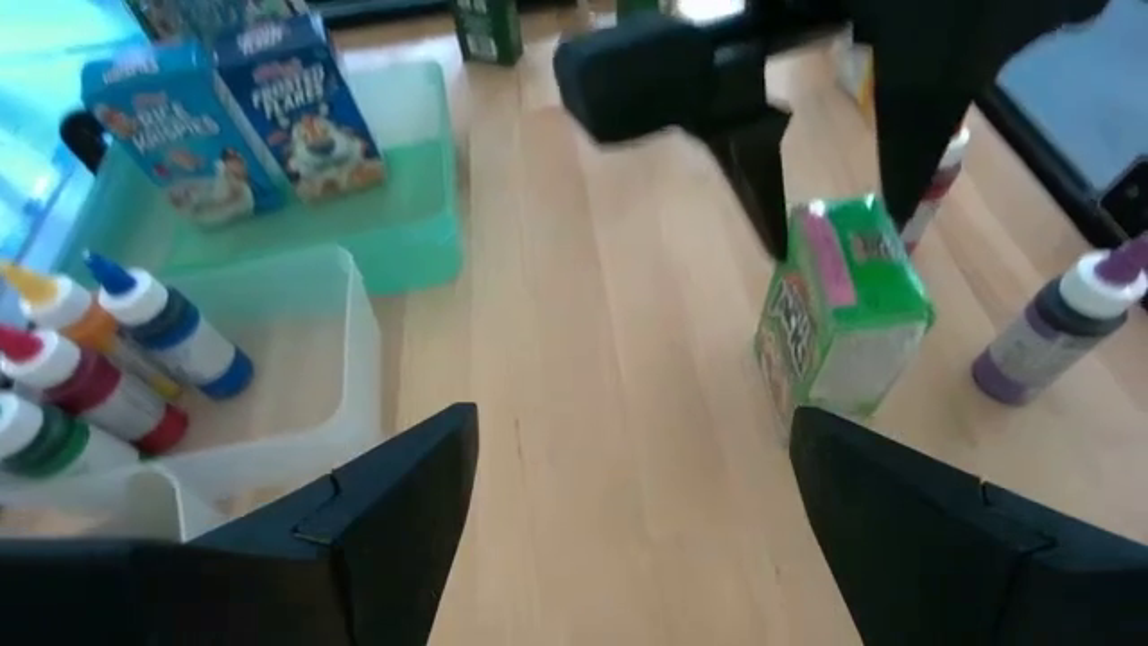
<question>A hand reaching in from which edge of the photo is less likely to knock the box at (x=277, y=61), right or left?</question>
<answer>right</answer>
<question>If air were blown at the blue-capped bottle at (x=165, y=323) from the outside inward toward the photo's middle, which way would the blue-capped bottle at (x=165, y=323) be pushed, left or right?</question>
<answer>right</answer>
